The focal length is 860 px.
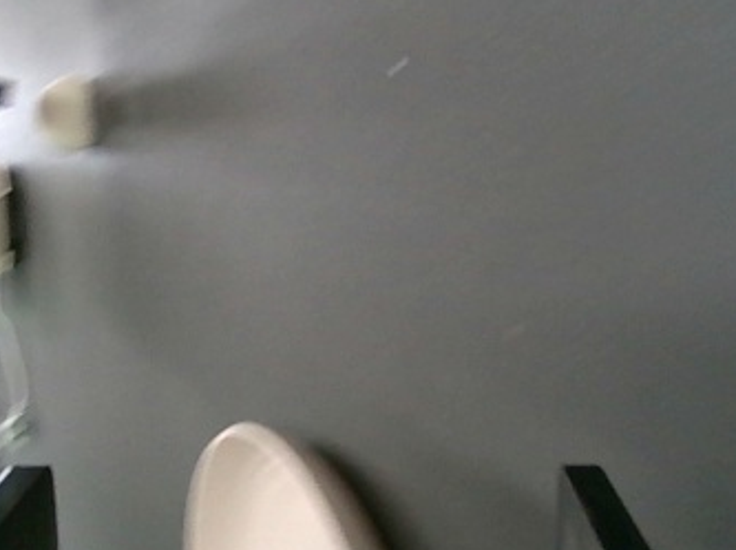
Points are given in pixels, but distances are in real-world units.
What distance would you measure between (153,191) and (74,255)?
0.260 meters

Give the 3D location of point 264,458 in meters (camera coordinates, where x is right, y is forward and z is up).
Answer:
(-0.045, 0.380, -0.079)

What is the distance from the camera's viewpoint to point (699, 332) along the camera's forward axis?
19.7cm

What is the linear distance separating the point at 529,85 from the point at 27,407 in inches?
37.75

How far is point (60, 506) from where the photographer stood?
2.953 feet

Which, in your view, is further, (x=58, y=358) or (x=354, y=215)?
(x=58, y=358)

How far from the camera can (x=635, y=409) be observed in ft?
0.710

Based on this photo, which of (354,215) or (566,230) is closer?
(566,230)

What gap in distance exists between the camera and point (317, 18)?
33.7cm

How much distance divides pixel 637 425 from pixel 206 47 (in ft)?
1.033

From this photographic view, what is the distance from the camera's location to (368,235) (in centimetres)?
31.8

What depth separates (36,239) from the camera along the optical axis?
93.5 centimetres

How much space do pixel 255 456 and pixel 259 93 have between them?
0.534 feet

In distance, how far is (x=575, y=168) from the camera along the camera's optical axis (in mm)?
224

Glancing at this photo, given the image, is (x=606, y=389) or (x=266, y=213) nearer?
(x=606, y=389)

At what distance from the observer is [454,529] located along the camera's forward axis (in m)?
0.290

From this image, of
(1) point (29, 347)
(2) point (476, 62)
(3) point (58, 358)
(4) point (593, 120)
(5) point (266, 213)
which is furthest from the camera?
(1) point (29, 347)

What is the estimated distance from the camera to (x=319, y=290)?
355mm

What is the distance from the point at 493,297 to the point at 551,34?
0.079 metres

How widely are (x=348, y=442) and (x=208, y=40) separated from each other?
0.224m

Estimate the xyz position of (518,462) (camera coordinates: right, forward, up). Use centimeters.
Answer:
(4.4, 25.8, -5.4)

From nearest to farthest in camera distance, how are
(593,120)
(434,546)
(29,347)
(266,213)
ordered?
1. (593,120)
2. (434,546)
3. (266,213)
4. (29,347)

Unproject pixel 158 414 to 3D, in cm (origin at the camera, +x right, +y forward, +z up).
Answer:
(-13.8, 56.9, -9.1)
